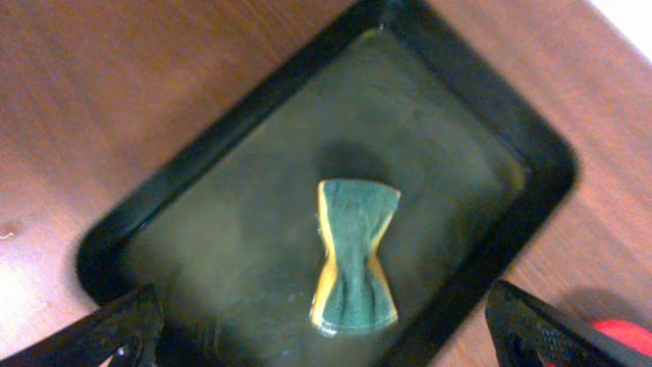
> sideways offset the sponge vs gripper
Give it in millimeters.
For the fingers to line up with the sponge, the hand should shift 18 millimetres to the right.
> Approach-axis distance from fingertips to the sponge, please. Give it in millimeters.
The along-axis distance from the fingertips to the sponge works out to 93 millimetres.
